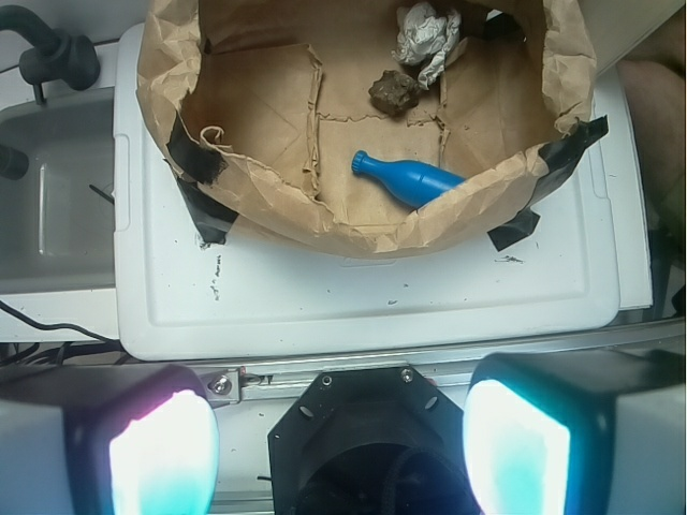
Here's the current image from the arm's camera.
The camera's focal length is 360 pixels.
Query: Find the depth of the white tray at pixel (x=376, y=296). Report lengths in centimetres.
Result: approx. 28.1 cm
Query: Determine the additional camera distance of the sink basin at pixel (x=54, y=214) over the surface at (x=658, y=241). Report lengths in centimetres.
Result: approx. 8.4 cm
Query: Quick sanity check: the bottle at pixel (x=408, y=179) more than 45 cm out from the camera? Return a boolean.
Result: false
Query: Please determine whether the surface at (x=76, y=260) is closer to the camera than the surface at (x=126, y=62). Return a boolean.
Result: false
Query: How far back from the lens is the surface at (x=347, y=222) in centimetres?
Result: approx. 28.6 cm
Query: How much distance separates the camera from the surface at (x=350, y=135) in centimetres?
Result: approx. 29.2 cm
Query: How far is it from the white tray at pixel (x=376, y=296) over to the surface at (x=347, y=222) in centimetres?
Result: approx. 6.3 cm
